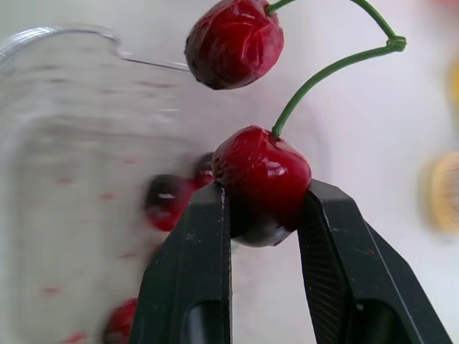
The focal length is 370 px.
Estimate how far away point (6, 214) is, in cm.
16.6
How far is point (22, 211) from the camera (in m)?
0.169
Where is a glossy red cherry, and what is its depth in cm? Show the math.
Pixel: (235, 43)
Endpoints: (191, 70), (276, 16)
Apparent size = √((276 − 191)² + (70 − 16)²) = 101 px
Real size ≈ 2.8 cm
Distance from the camera = focal length × real size / apparent size = 370 × 2.8 / 101 = 10.3 cm
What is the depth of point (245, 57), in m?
0.095
